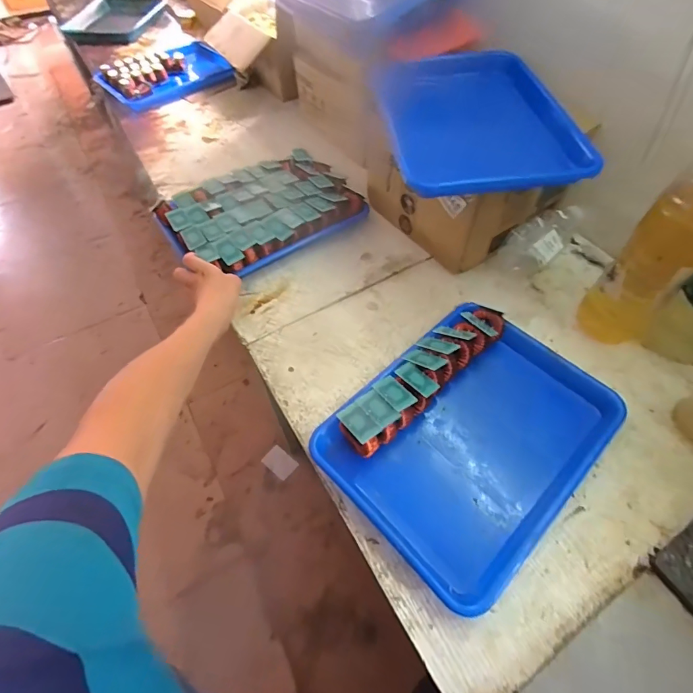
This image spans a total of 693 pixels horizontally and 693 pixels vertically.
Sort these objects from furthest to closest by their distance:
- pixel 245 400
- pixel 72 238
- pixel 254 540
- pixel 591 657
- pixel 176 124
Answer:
pixel 72 238, pixel 245 400, pixel 254 540, pixel 176 124, pixel 591 657

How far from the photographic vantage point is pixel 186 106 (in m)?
1.053

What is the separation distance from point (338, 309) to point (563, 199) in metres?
0.438

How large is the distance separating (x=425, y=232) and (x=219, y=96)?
78.9 cm

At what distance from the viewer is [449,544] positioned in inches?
17.86

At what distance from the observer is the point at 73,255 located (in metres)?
1.924

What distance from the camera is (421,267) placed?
0.690 m

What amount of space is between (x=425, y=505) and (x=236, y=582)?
0.816 meters

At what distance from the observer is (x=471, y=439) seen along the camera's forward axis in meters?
0.530

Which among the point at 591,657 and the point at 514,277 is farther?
the point at 514,277

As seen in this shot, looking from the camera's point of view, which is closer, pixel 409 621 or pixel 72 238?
pixel 409 621

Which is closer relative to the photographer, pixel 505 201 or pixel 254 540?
pixel 505 201

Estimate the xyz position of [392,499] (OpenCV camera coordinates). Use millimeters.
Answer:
(54, 177, 485)

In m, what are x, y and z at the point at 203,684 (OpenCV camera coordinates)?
(-0.328, 0.770, 0.961)

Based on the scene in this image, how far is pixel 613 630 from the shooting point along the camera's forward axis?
0.402m

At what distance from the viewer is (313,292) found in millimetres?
661

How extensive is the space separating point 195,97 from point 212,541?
120.0 centimetres

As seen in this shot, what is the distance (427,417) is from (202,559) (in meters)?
0.881

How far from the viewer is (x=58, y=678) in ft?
0.550

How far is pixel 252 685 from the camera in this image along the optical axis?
0.957 meters

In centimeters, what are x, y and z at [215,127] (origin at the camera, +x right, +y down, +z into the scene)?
(-32.2, -54.1, 99.1)

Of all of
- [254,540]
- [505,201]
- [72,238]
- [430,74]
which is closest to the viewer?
[505,201]

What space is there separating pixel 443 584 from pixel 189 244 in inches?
23.02
